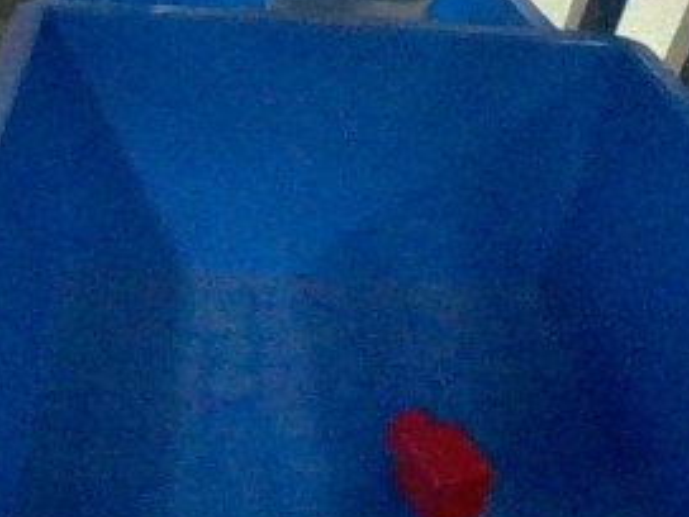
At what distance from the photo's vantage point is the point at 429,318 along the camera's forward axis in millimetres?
652

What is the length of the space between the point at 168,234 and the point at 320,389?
14.9cm

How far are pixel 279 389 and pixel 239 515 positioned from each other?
10.2 centimetres

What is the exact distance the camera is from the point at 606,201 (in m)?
0.621

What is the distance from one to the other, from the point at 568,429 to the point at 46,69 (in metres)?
0.347

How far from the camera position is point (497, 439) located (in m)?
0.564

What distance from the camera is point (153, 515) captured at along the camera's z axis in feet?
1.573

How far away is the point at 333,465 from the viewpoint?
0.528 m

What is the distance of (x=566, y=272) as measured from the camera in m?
0.661

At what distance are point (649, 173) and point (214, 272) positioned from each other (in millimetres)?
267

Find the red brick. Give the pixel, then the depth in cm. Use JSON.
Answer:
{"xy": [436, 470], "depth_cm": 48.9}

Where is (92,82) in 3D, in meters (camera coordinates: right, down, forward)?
(-0.147, -0.102, 0.586)

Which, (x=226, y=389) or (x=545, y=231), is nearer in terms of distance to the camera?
(x=226, y=389)

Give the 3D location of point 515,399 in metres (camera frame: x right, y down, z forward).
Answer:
(0.096, 0.081, 0.596)

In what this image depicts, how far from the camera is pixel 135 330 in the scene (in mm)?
597

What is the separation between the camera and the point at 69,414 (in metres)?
0.528

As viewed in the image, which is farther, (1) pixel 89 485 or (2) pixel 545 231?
(2) pixel 545 231
